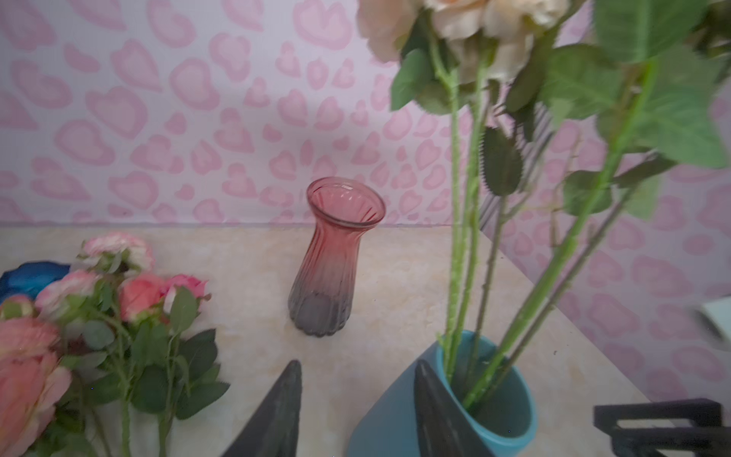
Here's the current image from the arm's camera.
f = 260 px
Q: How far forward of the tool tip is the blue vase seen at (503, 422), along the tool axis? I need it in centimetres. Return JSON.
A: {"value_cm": 4.1}
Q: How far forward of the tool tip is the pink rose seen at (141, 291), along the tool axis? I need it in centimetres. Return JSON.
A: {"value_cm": 20.7}
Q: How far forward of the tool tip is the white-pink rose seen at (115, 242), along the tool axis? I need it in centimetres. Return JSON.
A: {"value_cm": 25.2}
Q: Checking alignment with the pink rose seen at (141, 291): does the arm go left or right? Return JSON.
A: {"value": "left"}
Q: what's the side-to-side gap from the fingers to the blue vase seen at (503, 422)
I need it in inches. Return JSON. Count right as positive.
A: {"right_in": 4.2}
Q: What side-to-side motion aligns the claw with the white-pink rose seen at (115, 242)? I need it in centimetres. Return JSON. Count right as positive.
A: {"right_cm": -33.0}
